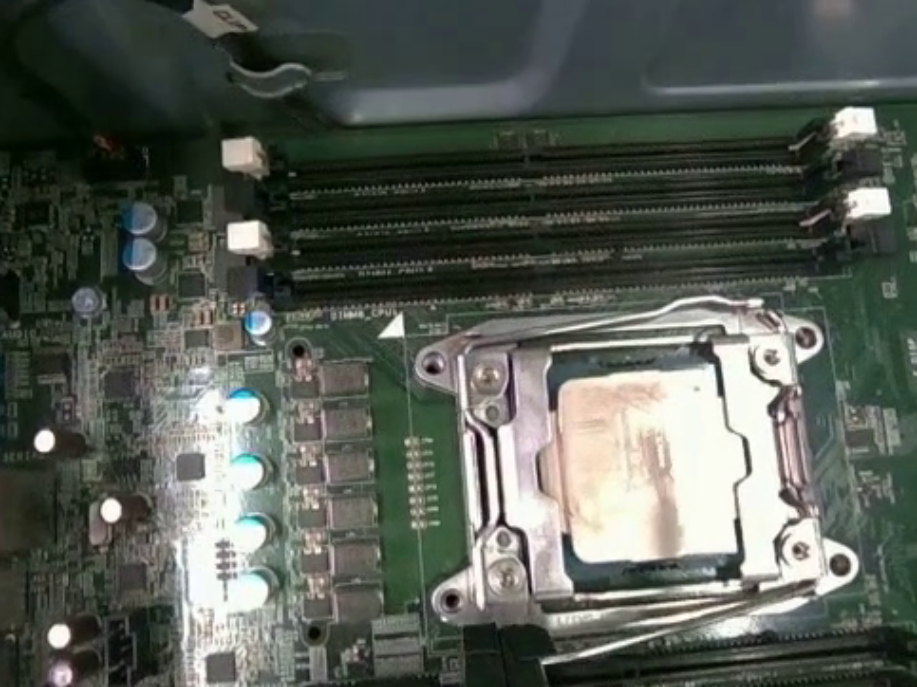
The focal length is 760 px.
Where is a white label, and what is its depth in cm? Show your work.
Position in the image: (219, 19)
Edges: (189, 12), (255, 31)
Size in pixels = √((255 − 189)² + (31 − 12)²) = 69 px
True size ≈ 1.3 cm
Distance from the camera = focal length × true size / size in pixels = 760 × 1.3 / 69 = 14.3 cm
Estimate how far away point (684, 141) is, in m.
0.195
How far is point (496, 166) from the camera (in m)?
0.189
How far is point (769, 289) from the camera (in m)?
0.191
